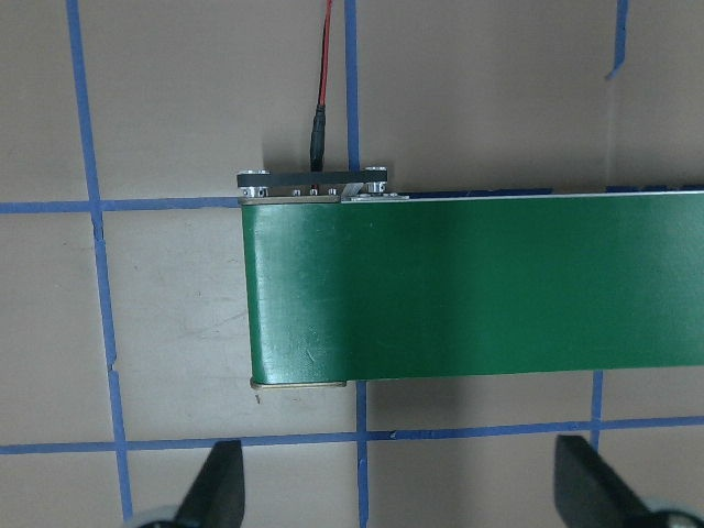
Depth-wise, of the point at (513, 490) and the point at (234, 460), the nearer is the point at (234, 460).
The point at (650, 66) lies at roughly 46.8 centimeters from the camera.
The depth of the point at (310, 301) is 41.7 centimeters.
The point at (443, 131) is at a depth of 47.0 centimeters.
